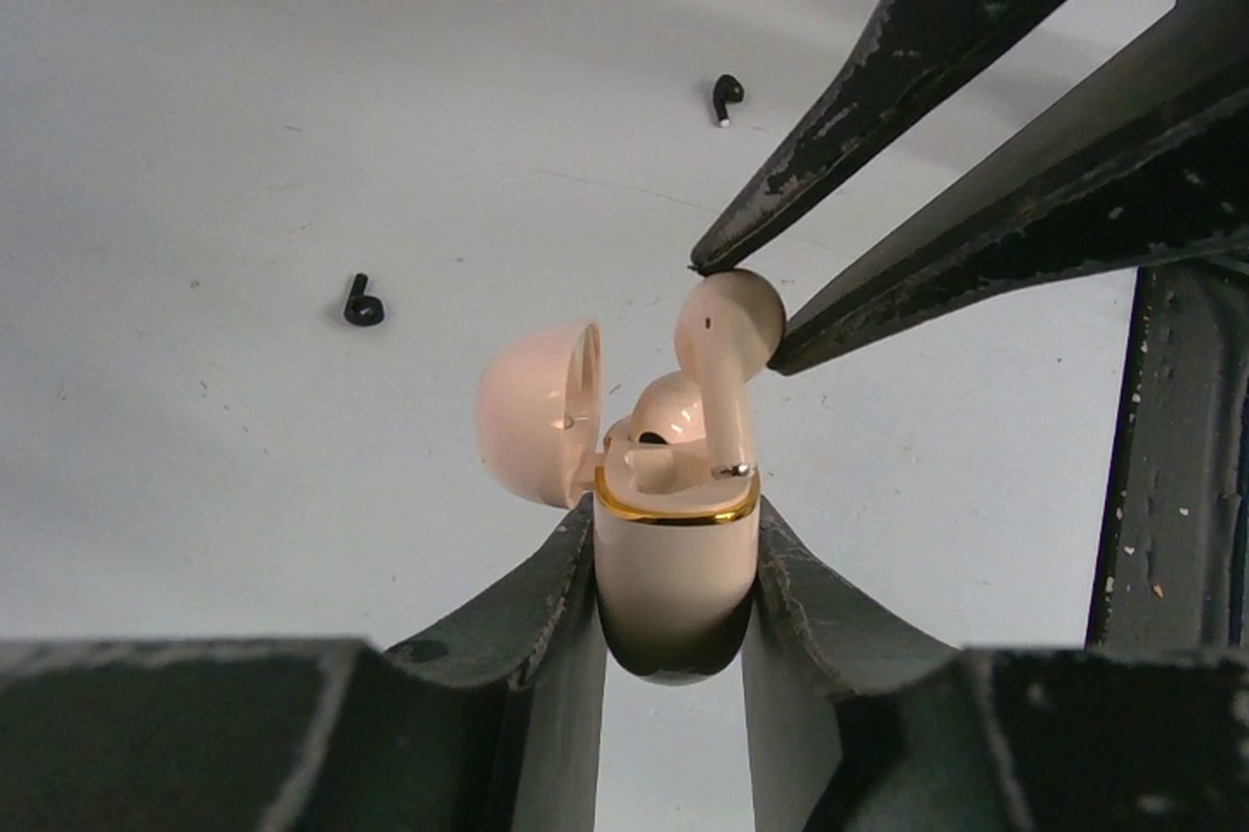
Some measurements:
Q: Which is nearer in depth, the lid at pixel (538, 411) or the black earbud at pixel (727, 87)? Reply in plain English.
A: For the lid at pixel (538, 411) versus the black earbud at pixel (727, 87), closer to the camera is the lid.
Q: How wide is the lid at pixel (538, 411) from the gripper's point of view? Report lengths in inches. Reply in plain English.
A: Width-wise, the lid at pixel (538, 411) comes in at 0.7 in.
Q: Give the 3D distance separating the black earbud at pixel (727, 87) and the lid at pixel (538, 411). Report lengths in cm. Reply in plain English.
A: The vector from the black earbud at pixel (727, 87) to the lid at pixel (538, 411) has a length of 39.0 cm.
